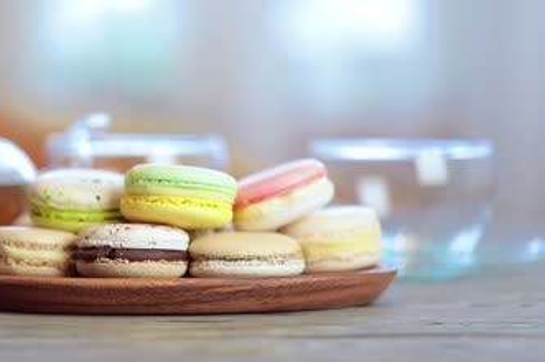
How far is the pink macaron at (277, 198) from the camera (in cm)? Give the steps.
Endpoints: (233, 221), (332, 181)
Physical size ~ 4.1 cm
Apparent size = sqrt((332 - 233)**2 + (221 - 181)**2) = 107 px
Focal length ~ 1940 px
Depth = focal length * physical size / apparent size = 1940 * 4.1 / 107 = 74.3 cm
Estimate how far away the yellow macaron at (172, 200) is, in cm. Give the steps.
Endpoints: (124, 186), (233, 204)
Physical size ~ 4.2 cm
Apparent size = sqrt((233 - 124)**2 + (204 - 186)**2) = 110 px
Depth = focal length * physical size / apparent size = 1940 * 4.2 / 110 = 74.1 cm
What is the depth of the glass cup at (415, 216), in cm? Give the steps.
Endpoints: (309, 151), (493, 151)
Physical size ~ 8.4 cm
Apparent size = 493 - 309 = 184 px
Depth = focal length * physical size / apparent size = 1940 * 8.4 / 184 = 88.6 cm
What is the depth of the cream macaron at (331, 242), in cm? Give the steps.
Endpoints: (280, 232), (380, 226)
Physical size ~ 3.9 cm
Apparent size = sqrt((380 - 280)**2 + (232 - 226)**2) = 100 px
Depth = focal length * physical size / apparent size = 1940 * 3.9 / 100 = 75.7 cm
